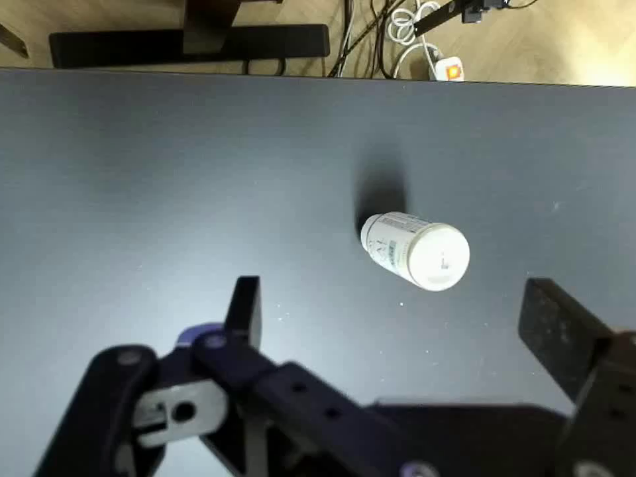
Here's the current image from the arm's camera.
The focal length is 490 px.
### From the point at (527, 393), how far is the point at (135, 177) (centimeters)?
46.5 cm

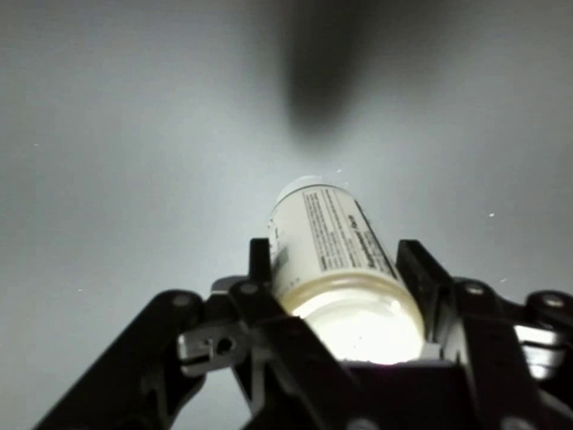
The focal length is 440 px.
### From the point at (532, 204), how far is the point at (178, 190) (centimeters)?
27.5 cm

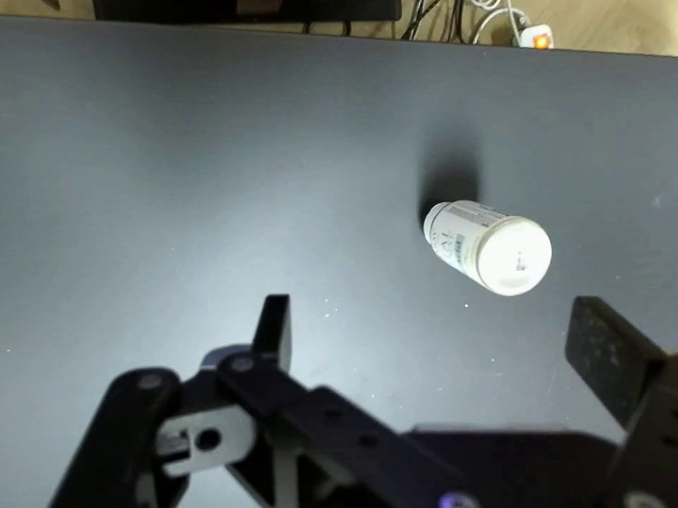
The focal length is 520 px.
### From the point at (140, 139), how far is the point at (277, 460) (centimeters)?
31.9 cm

